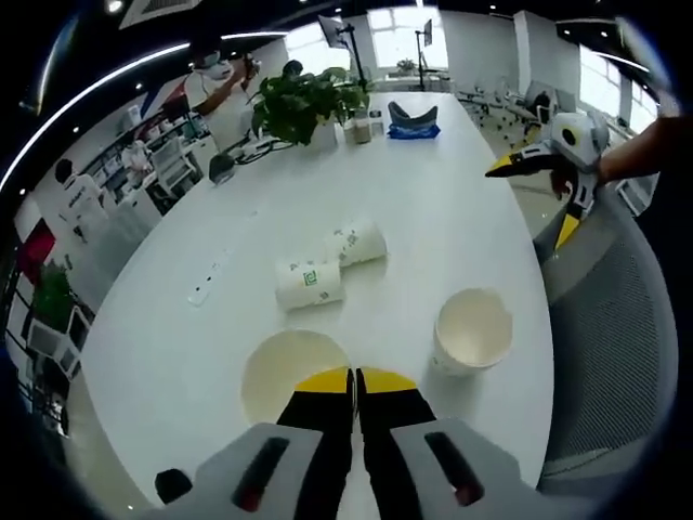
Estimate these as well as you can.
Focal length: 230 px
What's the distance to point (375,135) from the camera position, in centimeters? About 73.7 centimeters
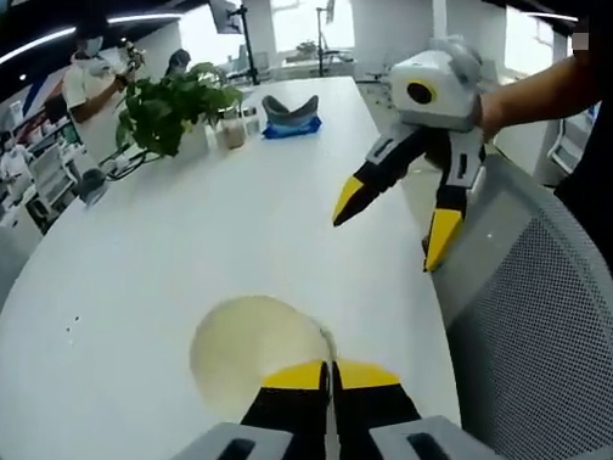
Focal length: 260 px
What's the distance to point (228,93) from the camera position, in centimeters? About 64.4 centimeters
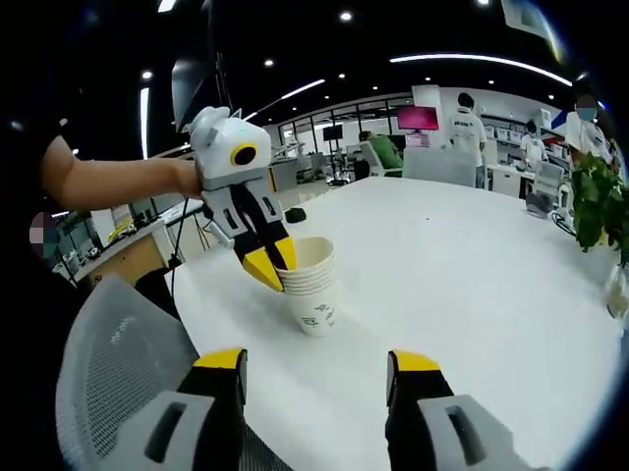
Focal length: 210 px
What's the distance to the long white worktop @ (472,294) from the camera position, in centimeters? About 25.8 centimeters
